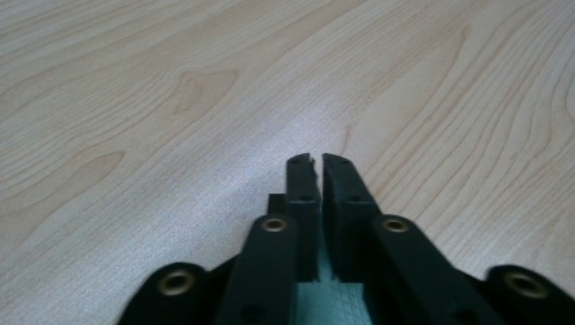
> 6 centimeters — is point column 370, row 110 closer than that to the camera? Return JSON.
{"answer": false}
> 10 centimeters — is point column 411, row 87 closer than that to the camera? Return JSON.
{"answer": false}
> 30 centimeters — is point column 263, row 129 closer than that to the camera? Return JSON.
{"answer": true}
